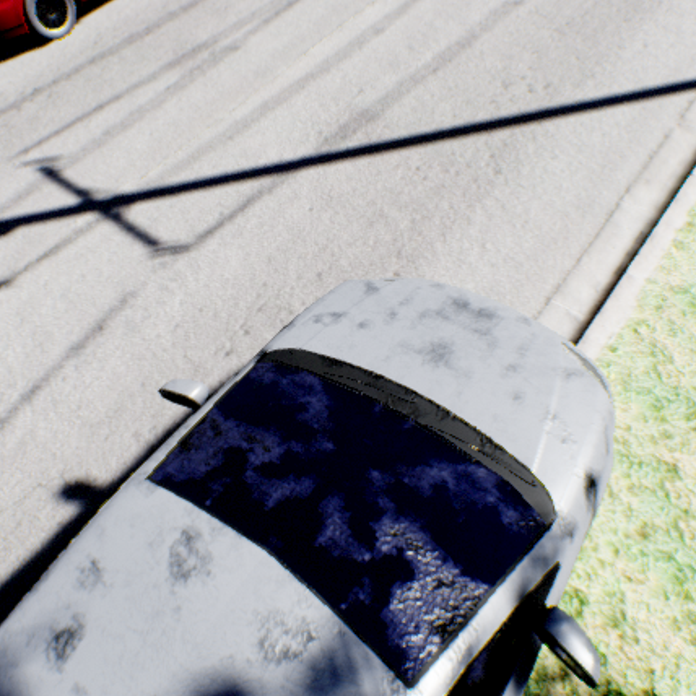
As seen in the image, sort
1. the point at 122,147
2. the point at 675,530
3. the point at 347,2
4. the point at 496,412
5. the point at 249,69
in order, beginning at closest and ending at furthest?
the point at 496,412, the point at 675,530, the point at 122,147, the point at 249,69, the point at 347,2

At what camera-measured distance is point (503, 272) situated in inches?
175

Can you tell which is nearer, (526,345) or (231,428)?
(231,428)

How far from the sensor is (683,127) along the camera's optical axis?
5.23 meters

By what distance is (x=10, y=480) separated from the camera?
3710mm

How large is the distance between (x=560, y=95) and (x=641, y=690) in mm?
5258

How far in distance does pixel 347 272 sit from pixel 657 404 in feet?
8.13

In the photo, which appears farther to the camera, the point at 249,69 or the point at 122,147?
the point at 249,69

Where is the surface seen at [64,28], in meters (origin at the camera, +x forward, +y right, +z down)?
(6.85, -4.00, -4.50)

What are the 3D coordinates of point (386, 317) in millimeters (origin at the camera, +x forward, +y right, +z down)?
(3064, 215, -180)

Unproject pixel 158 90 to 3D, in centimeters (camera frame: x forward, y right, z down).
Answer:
(610, -233, -317)

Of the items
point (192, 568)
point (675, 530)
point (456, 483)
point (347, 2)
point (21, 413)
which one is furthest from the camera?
point (347, 2)

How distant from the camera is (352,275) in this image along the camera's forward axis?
14.8ft

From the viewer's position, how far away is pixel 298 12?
681cm

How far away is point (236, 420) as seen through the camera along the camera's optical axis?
2.44m

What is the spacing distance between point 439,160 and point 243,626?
15.1ft

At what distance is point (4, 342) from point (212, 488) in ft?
11.0

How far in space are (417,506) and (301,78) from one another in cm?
550

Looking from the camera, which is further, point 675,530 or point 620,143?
point 620,143

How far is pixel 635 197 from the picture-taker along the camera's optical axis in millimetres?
4808

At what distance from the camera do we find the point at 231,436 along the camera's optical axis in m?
2.35

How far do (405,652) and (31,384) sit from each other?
370 centimetres

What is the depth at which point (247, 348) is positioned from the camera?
4.19 metres
